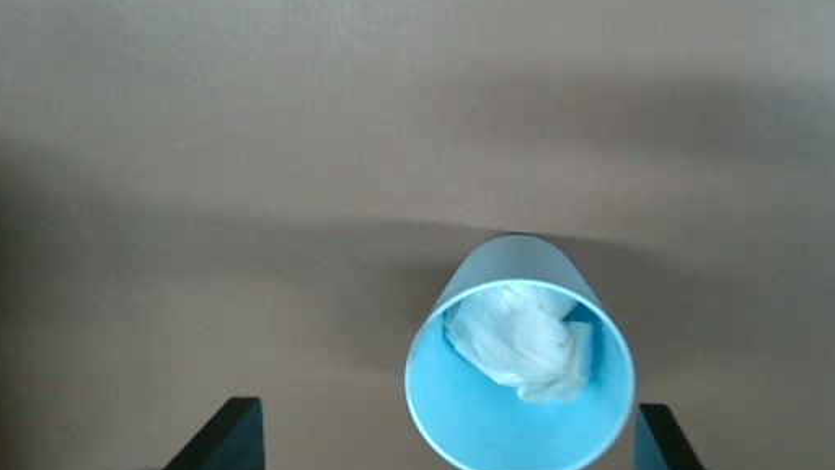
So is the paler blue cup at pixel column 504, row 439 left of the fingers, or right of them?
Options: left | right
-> right
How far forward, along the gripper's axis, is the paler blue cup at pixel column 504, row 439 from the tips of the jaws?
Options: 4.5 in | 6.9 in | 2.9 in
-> 2.9 in
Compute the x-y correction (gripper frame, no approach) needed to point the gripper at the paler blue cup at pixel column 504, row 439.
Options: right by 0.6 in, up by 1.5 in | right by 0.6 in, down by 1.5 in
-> right by 0.6 in, down by 1.5 in
